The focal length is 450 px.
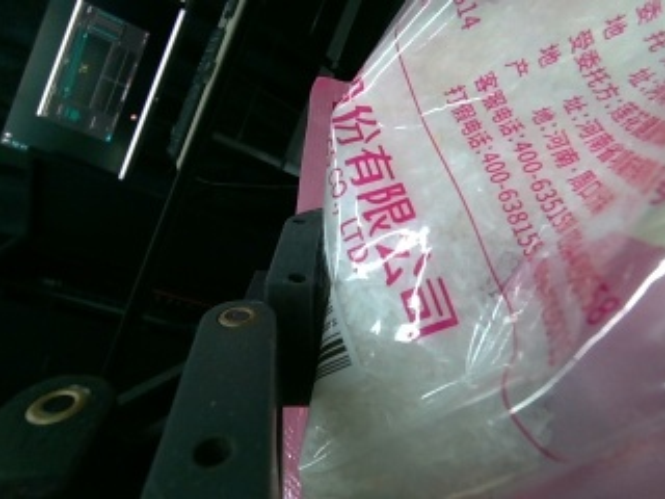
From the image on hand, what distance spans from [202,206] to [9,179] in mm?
748

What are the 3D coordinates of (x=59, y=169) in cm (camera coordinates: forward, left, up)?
(156.9, 92.1, 27.1)

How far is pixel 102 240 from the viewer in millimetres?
1685

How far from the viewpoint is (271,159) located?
154.7 cm

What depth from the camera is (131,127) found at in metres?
1.43

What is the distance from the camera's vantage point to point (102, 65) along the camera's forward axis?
137.0 centimetres

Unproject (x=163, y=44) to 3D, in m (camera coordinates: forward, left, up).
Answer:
(1.391, 0.511, 0.621)

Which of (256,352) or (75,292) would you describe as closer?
(256,352)

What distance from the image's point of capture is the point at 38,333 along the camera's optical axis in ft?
4.60

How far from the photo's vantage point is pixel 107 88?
1389 mm

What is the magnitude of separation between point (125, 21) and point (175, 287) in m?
0.86

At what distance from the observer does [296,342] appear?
0.272 feet

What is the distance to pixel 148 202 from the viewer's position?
164.1cm

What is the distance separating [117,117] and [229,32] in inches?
21.62

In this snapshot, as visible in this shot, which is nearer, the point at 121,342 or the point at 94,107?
the point at 121,342

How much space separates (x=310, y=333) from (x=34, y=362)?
5.267 ft

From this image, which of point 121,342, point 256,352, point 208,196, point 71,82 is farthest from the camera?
point 208,196

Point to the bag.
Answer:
(564,258)
